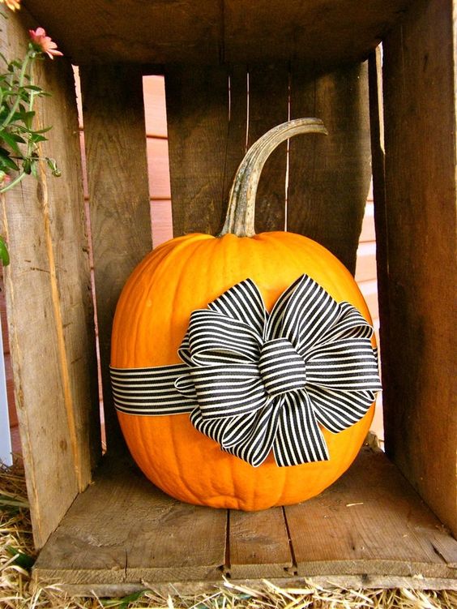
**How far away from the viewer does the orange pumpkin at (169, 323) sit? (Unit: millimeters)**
803

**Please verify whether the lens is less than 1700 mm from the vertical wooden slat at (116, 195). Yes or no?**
Yes

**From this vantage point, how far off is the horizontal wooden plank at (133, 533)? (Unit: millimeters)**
795

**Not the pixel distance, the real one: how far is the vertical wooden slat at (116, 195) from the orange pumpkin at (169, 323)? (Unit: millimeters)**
243

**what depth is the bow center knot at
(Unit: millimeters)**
741

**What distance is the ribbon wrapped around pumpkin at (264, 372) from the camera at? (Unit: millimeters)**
746

